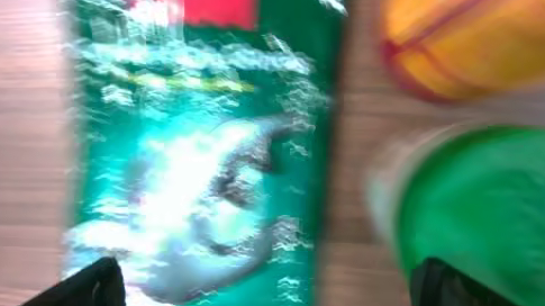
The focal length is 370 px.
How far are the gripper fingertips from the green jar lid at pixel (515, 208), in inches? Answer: 2.6 in.
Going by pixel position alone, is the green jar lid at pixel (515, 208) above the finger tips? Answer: Yes.
